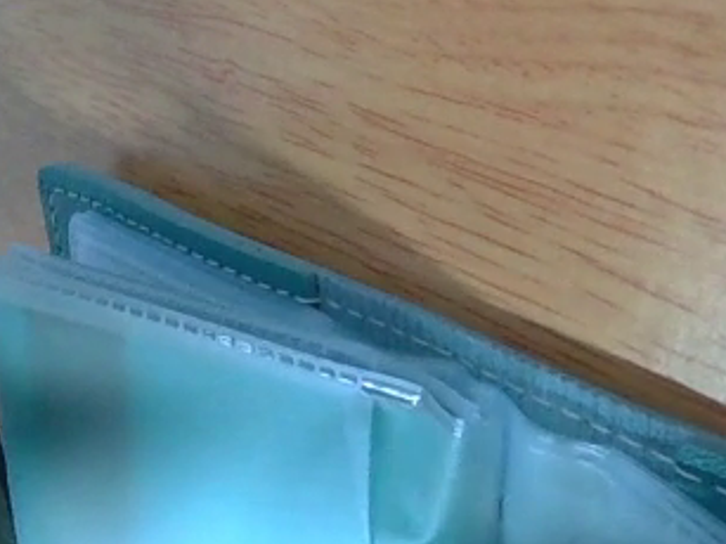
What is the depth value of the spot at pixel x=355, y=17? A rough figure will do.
The camera is 3 in from the spot at pixel x=355, y=17.

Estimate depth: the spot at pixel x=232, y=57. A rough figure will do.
Its depth is about 4 in.

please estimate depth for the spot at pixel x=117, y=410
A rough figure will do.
4 in.

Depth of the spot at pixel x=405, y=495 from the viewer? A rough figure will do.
The camera is 3 in from the spot at pixel x=405, y=495.

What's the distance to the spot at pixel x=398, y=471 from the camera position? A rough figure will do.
Somewhere near 3 in.

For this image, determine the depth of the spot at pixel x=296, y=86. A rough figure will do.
It's roughly 4 in from the lens.

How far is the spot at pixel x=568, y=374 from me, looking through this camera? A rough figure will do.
It's roughly 3 in from the lens.

